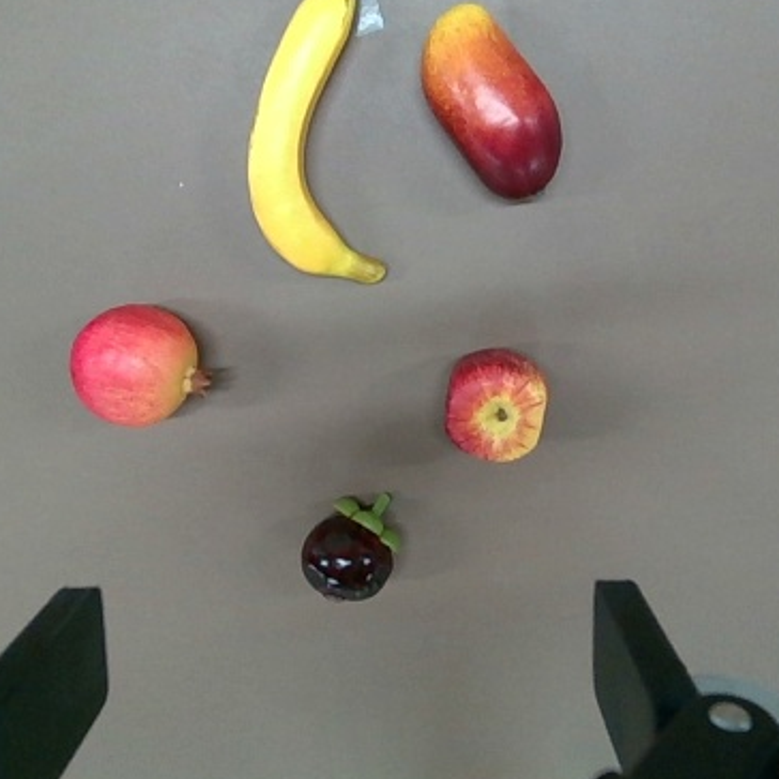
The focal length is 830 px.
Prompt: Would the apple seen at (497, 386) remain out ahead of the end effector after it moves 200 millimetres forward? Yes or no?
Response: yes

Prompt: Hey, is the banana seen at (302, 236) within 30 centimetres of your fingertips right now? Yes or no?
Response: no

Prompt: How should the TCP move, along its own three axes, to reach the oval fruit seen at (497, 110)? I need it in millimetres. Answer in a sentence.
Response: The fingertips will meet the oval fruit seen at (497, 110) after a gripper-frame move of 62 millimetres right, 137 millimetres up and 328 millimetres forward.

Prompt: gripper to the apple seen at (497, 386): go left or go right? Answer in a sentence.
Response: From the hand's current position, the apple seen at (497, 386) is to the right.

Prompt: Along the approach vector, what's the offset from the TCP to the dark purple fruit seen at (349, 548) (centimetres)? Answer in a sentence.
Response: For the fingertips to be even with the dark purple fruit seen at (349, 548), the arm must advance 36.6 centimetres.

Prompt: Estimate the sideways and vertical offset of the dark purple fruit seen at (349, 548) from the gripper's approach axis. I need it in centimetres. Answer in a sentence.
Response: To center the dark purple fruit seen at (349, 548) on the tool axis, the gripper moves 2.8 centimetres left and 14.0 centimetres down.

